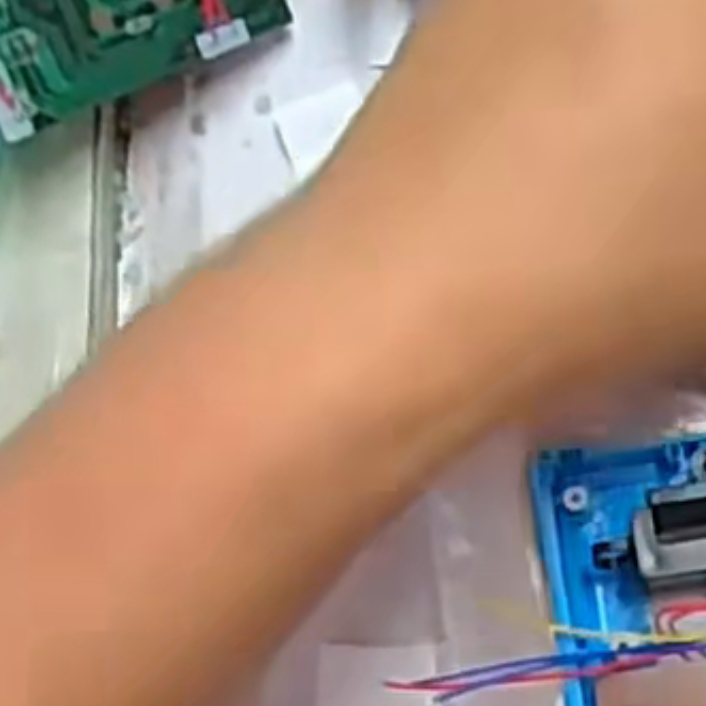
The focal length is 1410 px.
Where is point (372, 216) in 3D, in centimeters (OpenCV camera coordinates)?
(0.3, -1.9, 19.5)

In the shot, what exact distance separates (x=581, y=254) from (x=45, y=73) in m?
0.16

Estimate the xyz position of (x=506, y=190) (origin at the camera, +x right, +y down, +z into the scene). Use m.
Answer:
(0.021, -0.022, 0.191)

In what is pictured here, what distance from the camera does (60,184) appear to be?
1.085 feet

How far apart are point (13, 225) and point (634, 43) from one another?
0.594ft

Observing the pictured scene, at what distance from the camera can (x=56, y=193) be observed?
33.1 centimetres

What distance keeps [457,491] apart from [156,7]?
12.9 centimetres

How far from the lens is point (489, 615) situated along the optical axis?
10.51 inches

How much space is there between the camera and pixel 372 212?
7.72 inches

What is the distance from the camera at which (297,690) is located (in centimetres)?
30.0

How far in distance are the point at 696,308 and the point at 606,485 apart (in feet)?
0.22

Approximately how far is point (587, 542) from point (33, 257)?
14.8cm

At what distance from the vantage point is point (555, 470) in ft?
0.85

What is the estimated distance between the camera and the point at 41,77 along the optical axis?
307 mm

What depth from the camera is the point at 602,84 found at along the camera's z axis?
7.58 inches

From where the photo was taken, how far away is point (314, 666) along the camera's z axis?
300 mm

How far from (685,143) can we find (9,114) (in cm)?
16.2

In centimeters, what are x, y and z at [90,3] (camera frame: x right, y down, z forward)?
(-5.6, -7.5, 31.1)
